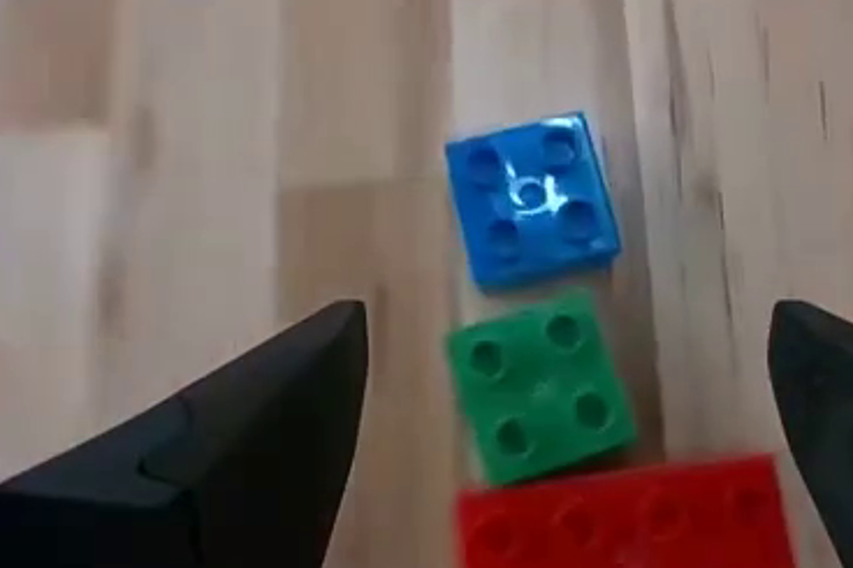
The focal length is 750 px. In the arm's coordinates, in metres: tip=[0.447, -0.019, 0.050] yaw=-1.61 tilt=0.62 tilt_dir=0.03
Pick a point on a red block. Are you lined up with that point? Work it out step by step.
Red block: pixel (631, 532)
Going straight down, the gripper lands at: (570, 360)
Gap right in the picture ≈ 0.010 m
Gap up in the picture ≈ -0.031 m
Picture right, in the arm's axes = (cos(yaw), sin(yaw)) = (cos(-1.61), sin(-1.61)) = (-0.039, -0.999)
Picture up, in the arm's axes = (-sin(yaw), cos(yaw)) = (0.999, -0.039)
Move = gap right * picture right + gap up * picture up = 0.010 * (-0.039, -0.999) + (-0.031) * (0.999, -0.039) = (-0.031, -0.009) m
Target = tip + move = (0.447, -0.019) + (-0.031, -0.009) = (0.416, -0.028) m
Distance to move = sqrt((-0.031)^2 + (-0.009)^2) = 0.032 m
Lined up (within 0.02 m)? 0.032 >= 0.02, so no
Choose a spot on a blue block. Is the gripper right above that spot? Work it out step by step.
Blue block: pixel (534, 200)
Going straight down, the gripper lands at: (570, 360)
Gap right in the picture ≈ -0.007 m
Gap up in the picture ≈ 0.034 m
Picture right, in the arm's axes = (cos(yaw), sin(yaw)) = (cos(-1.61), sin(-1.61)) = (-0.039, -0.999)
Picture up, in the arm's axes = (-sin(yaw), cos(yaw)) = (0.999, -0.039)
Move = gap right * picture right + gap up * picture up = -0.007 * (-0.039, -0.999) + 0.034 * (0.999, -0.039) = (0.034, 0.006) m
Target = tip + move = (0.447, -0.019) + (0.034, 0.006) = (0.481, -0.013) m
Distance to move = sqrt(0.034^2 + 0.006^2) = 0.035 m
Lined up (within 0.02 m)? 0.035 >= 0.02, so no
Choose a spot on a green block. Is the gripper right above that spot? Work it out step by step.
Green block: pixel (541, 392)
Going straight down, the gripper lands at: (570, 360)
Gap right in the picture ≈ -0.006 m
Gap up in the picture ≈ -0.006 m
Picture right, in the arm's axes = (cos(yaw), sin(yaw)) = (cos(-1.61), sin(-1.61)) = (-0.039, -0.999)
Picture up, in the arm's axes = (-sin(yaw), cos(yaw)) = (0.999, -0.039)
Move = gap right * picture right + gap up * picture up = -0.006 * (-0.039, -0.999) + (-0.006) * (0.999, -0.039) = (-0.006, 0.006) m
Target = tip + move = (0.447, -0.019) + (-0.006, 0.006) = (0.441, -0.013) m
Distance to move = sqrt((-0.006)^2 + 0.006^2) = 0.008 m
Lined up (within 0.02 m)? 0.008 < 0.02, so yes
